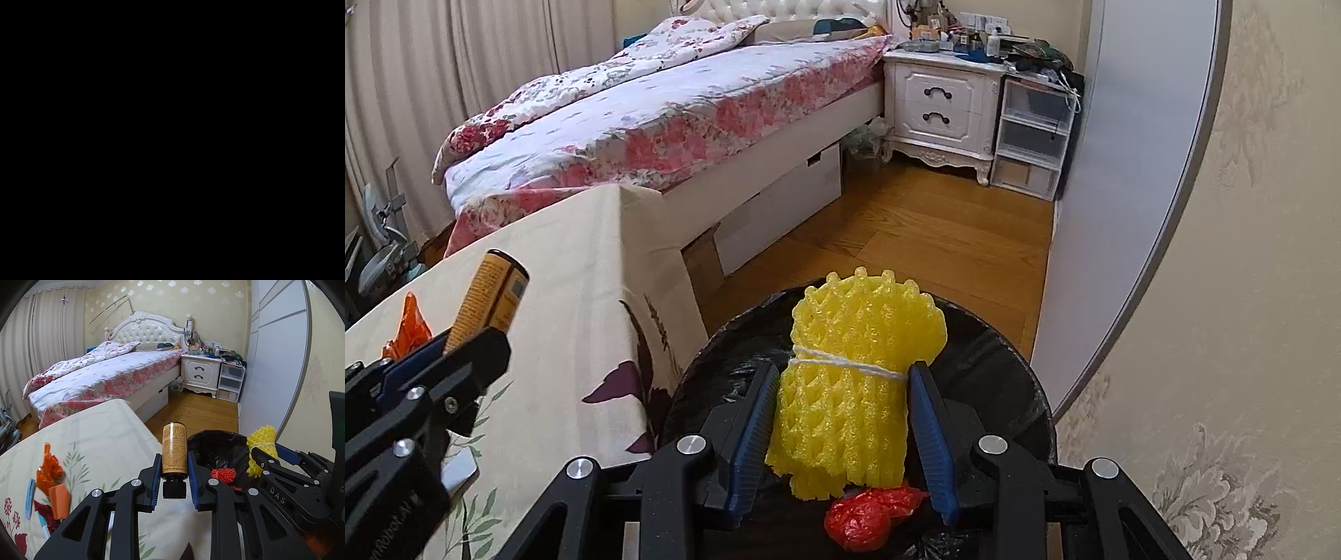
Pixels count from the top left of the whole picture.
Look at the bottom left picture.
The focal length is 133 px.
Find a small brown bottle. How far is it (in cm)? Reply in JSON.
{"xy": [173, 448], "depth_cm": 11.0}
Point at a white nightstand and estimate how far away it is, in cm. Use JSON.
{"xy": [200, 372], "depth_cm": 164.8}
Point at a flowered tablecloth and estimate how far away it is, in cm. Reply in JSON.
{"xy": [97, 443], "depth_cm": 23.6}
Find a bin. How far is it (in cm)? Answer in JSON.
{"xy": [215, 443], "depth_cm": 38.6}
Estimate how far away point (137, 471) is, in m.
0.19
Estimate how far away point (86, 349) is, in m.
2.25
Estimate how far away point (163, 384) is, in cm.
140.4
